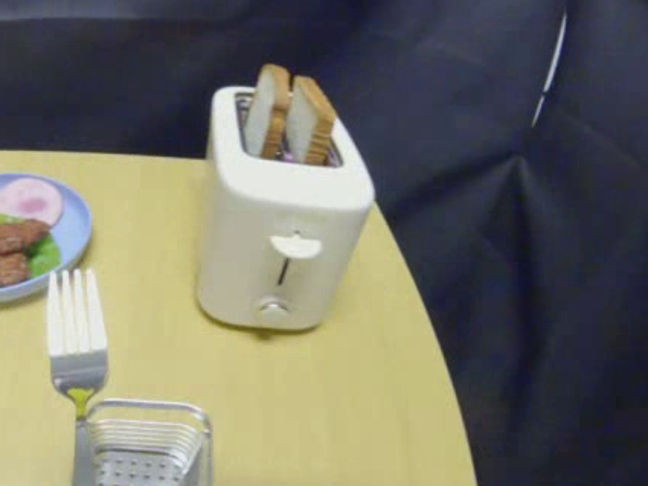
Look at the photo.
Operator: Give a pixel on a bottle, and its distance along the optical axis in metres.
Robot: This photo doesn't show any bottle.
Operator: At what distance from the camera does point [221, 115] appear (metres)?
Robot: 0.436 m
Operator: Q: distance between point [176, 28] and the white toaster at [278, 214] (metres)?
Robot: 0.476 m
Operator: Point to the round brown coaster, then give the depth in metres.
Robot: I don't see a round brown coaster.
